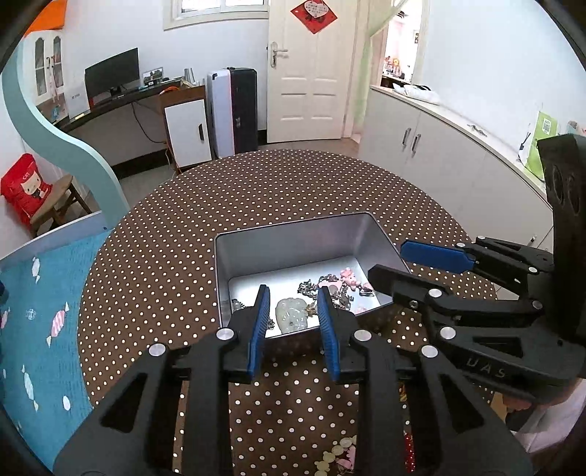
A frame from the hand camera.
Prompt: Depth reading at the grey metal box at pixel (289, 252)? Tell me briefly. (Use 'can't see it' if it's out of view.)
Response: Roughly 22.0 cm.

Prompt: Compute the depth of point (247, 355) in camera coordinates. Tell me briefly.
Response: Looks like 7.0 cm.

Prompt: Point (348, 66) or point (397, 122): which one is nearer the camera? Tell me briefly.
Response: Point (397, 122) is in front.

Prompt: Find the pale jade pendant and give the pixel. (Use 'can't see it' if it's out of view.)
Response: (290, 314)

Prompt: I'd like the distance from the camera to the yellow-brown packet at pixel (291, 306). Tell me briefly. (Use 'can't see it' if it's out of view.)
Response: can't see it

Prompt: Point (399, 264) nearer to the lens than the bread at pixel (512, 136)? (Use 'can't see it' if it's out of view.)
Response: can't see it

